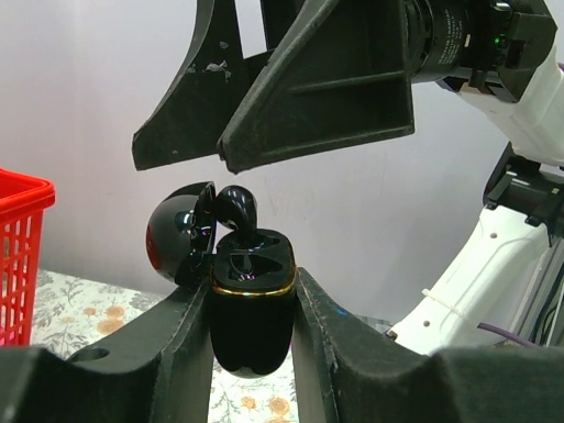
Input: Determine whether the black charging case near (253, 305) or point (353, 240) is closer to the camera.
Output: the black charging case near (253, 305)
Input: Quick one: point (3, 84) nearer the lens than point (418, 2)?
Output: nope
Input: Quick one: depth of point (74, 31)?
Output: 0.663 m
